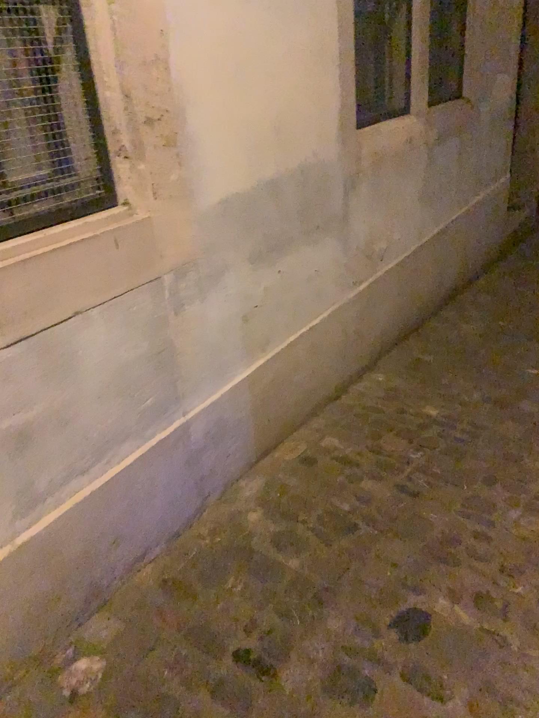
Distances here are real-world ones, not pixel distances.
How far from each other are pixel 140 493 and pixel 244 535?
362 mm

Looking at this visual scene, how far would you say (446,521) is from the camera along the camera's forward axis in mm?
1820

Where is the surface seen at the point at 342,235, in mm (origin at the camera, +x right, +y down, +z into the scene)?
(300, -468, 2414)

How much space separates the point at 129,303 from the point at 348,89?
135 centimetres

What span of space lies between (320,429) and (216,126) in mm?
1213

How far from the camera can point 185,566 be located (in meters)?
1.69

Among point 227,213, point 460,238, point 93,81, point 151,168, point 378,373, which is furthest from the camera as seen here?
point 460,238

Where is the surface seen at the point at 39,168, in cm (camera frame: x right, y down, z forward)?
(-52, -42, 137)

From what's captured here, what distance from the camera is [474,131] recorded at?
3.72 m

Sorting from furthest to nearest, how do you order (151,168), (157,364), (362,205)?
1. (362,205)
2. (157,364)
3. (151,168)

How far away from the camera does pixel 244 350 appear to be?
197cm

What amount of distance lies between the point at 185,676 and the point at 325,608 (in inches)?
15.3

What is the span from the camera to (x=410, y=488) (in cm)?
199

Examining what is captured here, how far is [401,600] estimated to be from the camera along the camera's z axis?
155 centimetres

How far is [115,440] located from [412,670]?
901 mm

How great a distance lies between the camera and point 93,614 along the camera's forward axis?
5.02ft

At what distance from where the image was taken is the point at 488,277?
4223mm

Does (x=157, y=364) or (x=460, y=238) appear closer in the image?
(x=157, y=364)

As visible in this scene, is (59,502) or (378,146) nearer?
(59,502)

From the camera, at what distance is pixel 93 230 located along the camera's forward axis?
1380 mm

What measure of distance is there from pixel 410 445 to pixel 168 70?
4.95ft

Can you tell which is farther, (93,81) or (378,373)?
(378,373)

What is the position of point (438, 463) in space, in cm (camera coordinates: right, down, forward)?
(60, 40, 212)
